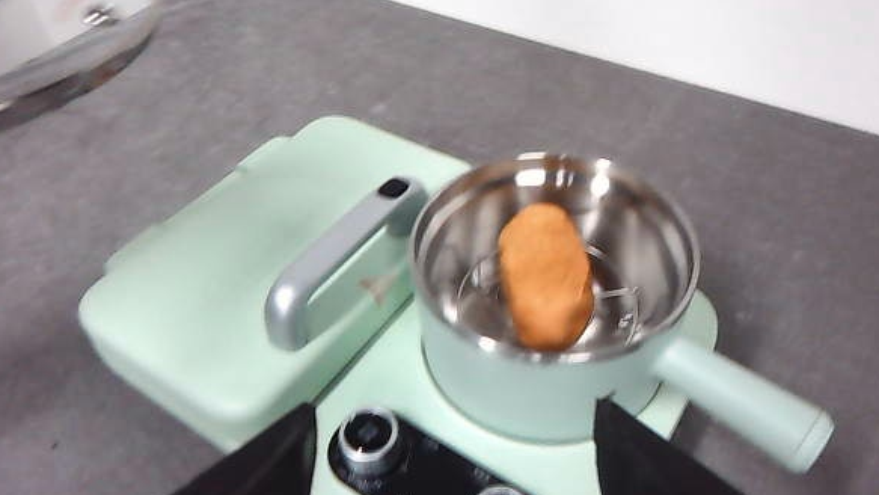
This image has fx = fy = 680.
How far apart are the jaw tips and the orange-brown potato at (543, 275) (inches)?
9.7 in.
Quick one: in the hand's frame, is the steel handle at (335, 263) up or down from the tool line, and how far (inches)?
Down 2.8 in.
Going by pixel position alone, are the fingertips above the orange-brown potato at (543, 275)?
No.
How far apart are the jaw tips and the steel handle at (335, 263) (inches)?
11.1 in.
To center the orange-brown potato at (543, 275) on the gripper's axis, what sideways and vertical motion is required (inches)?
Right 1.9 in and down 2.6 in.
